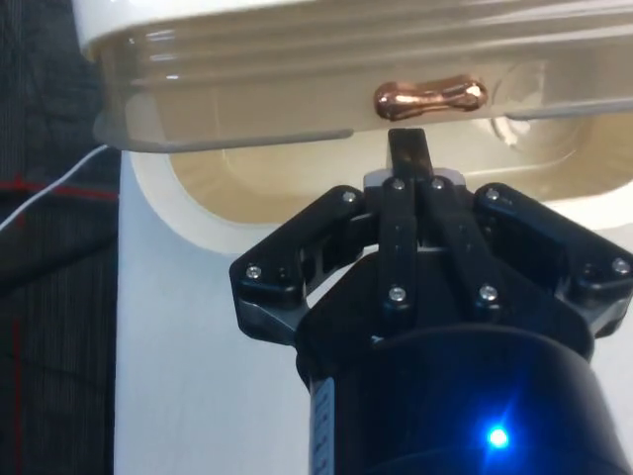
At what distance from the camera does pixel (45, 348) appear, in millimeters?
Its depth is about 1472 millimeters.
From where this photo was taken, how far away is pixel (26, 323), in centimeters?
146.7 centimeters.
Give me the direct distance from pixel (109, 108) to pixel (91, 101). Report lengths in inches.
approx 46.2 inches
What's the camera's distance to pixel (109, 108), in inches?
Close to 10.7 inches.
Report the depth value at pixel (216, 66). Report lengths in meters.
0.248 meters, roughly.
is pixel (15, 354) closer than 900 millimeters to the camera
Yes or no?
No
